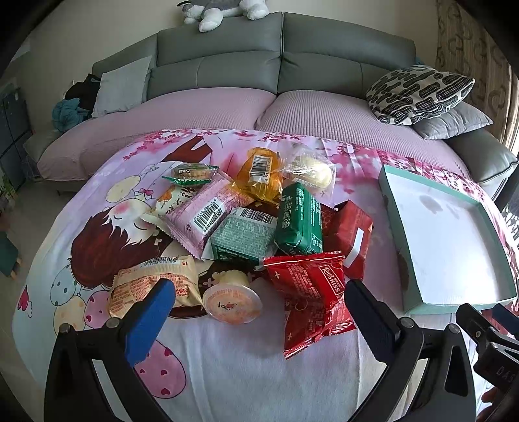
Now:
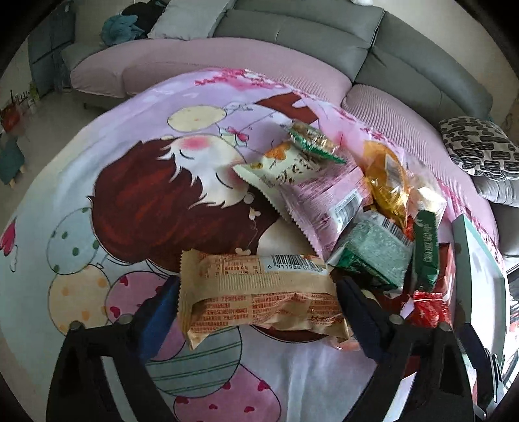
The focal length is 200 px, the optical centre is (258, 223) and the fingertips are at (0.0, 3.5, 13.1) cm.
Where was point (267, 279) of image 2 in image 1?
[138, 272]
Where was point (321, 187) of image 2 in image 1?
[182, 208]
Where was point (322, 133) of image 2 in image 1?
[201, 165]
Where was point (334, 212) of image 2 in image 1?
[193, 221]
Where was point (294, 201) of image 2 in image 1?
[171, 224]
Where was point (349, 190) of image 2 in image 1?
[208, 200]
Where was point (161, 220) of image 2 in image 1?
[107, 261]
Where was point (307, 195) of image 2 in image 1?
[174, 218]
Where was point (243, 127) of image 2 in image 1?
[150, 185]
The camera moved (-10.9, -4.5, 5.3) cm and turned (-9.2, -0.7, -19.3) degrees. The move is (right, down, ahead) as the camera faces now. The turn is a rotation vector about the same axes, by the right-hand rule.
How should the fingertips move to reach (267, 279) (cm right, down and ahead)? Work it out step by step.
Match in image 1: (138, 272)
Lens distortion: too large to triangulate
Depth by eye ≈ 9.6 cm
Right of the camera = (x - centre x) · depth / focal length = (267 - 258) · 9.6 / 200 = 0.4 cm
Down from the camera = (y - centre y) · depth / focal length = (279 - 223) · 9.6 / 200 = 2.7 cm
Offset = (right, down, depth) - fingertips = (0.4, 2.7, 9.6) - (0.0, 3.5, 13.1) = (0.4, -0.8, -3.5) cm
Would the fingertips close on that exact spot? maybe
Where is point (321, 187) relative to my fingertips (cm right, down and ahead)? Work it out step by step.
Match in image 1: (182, 208)
Lens distortion: small
Corrected for the turn = (182, 208) rotated by (9.2, 0.7, 19.3) degrees = (197, 151)
Shift in x = 197 - 321 = -124 px
Pixels from centre = 197 - 258 = -61 px
Depth = (focal length · move right - pixels from centre · move ahead) / shift = (200 · (-10.9) - (-61) · 5.3) / (-124) = (-2180 - (-323.3)) / (-124) = -1856.7 / (-124) = 15.0 cm
Right of the camera ≈ 5.0 cm
Down from the camera ≈ -2.8 cm
Offset = (right, down, depth) - fingertips = (5.0, -2.8, 15.0) - (0.0, 3.5, 13.1) = (5.0, -6.3, 1.9) cm
Would the fingertips close on that exact spot? no
